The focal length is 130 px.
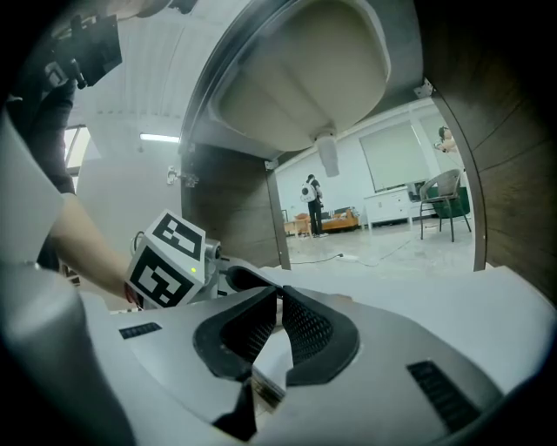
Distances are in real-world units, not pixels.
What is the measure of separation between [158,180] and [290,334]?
1.579 feet

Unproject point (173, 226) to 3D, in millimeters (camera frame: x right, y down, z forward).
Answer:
(-112, 4, 118)

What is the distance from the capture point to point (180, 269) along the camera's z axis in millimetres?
89

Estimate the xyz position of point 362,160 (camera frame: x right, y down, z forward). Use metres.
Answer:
(2.325, -1.722, 3.101)

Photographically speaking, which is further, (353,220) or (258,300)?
(353,220)

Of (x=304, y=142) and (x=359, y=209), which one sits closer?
(x=304, y=142)

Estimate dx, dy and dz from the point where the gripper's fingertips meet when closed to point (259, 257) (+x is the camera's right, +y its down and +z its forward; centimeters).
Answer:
(-7.4, 9.5, 43.9)

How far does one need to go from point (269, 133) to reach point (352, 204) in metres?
3.755

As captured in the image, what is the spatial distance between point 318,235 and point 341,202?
1.396 m

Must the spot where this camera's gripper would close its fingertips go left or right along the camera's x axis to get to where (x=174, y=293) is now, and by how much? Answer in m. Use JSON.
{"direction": "left", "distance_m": 0.083}

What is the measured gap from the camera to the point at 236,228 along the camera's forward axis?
0.490 m

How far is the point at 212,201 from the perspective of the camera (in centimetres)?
44.0

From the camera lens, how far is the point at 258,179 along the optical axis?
60.1cm

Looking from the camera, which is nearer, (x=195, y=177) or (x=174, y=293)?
(x=174, y=293)

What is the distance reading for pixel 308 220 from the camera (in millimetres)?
1975

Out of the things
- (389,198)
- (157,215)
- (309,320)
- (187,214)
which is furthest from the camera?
(389,198)

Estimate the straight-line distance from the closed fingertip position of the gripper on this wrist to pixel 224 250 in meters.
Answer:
0.389

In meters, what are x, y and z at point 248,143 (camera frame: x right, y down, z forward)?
(-0.129, -0.338, 0.503)

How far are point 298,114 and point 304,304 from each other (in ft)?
1.064

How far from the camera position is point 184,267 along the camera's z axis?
0.302ft

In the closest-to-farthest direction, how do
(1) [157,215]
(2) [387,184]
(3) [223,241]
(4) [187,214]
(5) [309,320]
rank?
(5) [309,320] < (1) [157,215] < (4) [187,214] < (3) [223,241] < (2) [387,184]

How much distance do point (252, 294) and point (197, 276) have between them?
0.164ft

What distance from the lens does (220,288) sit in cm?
14.0

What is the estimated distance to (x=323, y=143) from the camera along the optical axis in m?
0.266

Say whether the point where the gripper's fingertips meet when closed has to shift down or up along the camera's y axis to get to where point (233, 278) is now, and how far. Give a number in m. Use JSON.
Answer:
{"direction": "down", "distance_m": 0.029}

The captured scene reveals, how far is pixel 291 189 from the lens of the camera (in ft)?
15.686

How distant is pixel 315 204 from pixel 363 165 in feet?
6.252
